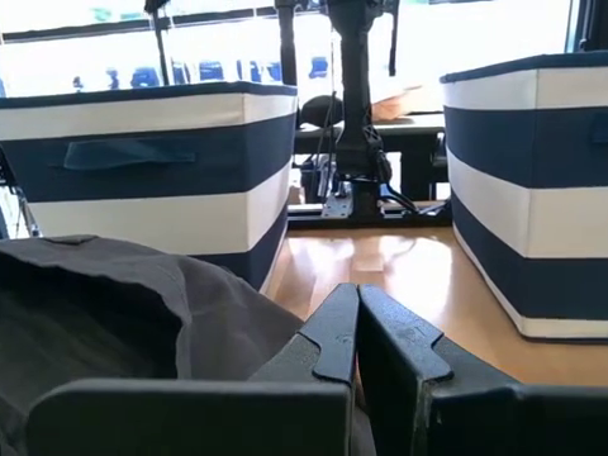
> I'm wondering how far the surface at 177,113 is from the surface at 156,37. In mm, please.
Best guess: 2887 millimeters.
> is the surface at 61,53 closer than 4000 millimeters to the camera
Yep
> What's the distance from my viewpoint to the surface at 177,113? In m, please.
Looks like 0.374 meters.
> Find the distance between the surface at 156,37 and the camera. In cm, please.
It's about 283.3 centimeters away.
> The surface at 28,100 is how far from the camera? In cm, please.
Maybe 38.0 centimeters.
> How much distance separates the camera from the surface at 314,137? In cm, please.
The depth is 115.9 centimeters.
